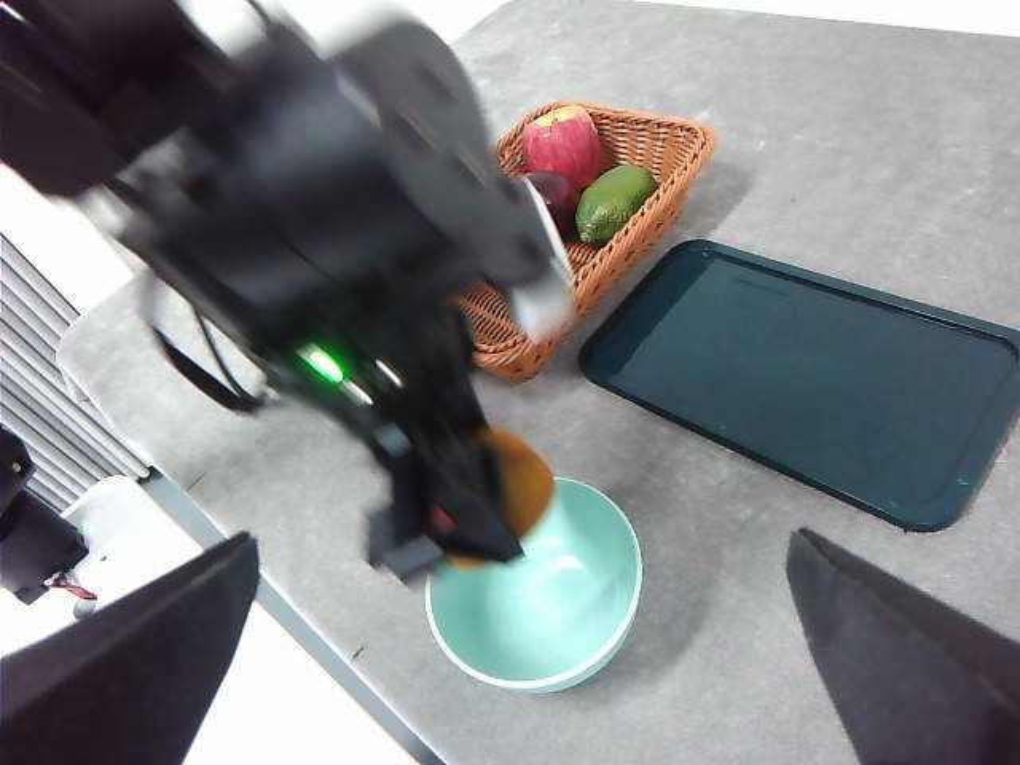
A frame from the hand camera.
<question>Would nudging the camera rightward bring the basket located at (671, 147) closer to the middle of the view?</question>
<answer>yes</answer>
<question>Suppose the planner flips the frame vertically. Which side, left or right, holds the basket located at (671, 147)?</question>
<answer>right</answer>
